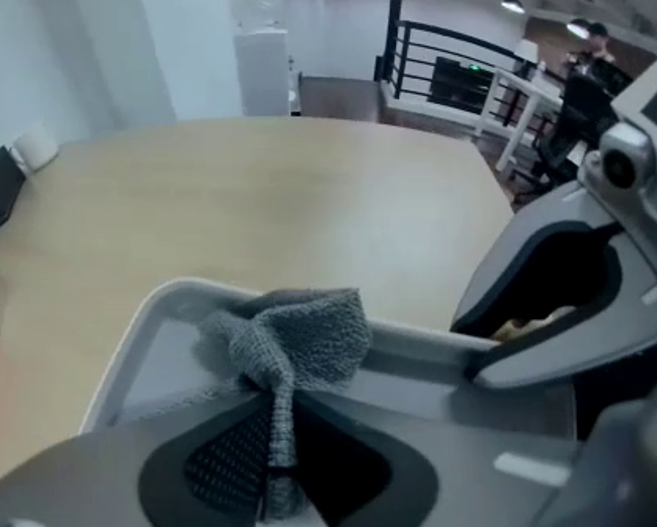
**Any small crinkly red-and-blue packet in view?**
No.

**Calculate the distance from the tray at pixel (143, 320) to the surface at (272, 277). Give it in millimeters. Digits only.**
90

